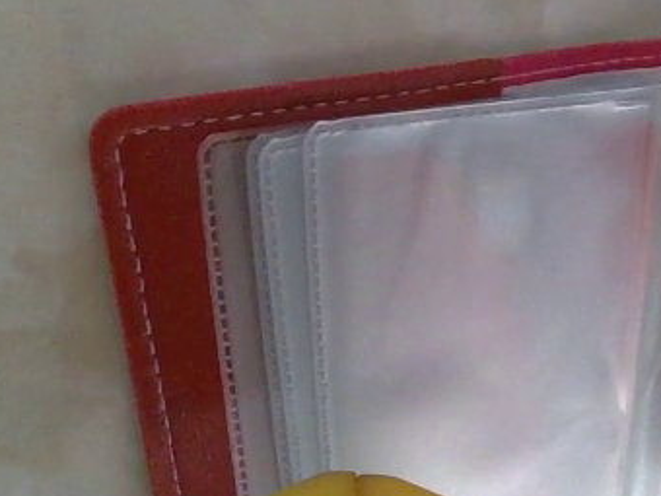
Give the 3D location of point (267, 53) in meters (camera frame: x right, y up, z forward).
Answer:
(-0.008, 0.026, 0.103)

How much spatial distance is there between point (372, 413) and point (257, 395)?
0.70 inches

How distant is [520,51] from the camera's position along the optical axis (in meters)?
0.12

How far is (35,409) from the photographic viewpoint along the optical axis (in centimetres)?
10.7

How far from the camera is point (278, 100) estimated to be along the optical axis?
10.3 cm

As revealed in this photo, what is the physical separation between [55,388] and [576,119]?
84 mm

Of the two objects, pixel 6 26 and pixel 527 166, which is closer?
pixel 6 26

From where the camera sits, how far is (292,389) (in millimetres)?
114

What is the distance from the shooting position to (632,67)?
0.12m

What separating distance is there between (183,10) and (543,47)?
0.183ft

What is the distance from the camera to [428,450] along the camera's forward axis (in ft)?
0.40

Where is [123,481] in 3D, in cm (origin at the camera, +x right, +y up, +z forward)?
(-3.1, -3.5, 11.6)

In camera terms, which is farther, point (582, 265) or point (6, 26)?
point (582, 265)

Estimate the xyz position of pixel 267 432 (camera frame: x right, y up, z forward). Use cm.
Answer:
(-0.9, -2.8, 11.7)

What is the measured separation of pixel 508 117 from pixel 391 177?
20mm

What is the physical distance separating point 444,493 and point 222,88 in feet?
0.24

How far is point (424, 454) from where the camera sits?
0.401ft

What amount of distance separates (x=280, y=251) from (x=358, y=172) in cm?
1.5

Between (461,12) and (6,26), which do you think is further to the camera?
(461,12)

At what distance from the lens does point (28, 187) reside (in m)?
0.10

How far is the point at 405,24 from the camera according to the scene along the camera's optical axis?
0.356ft
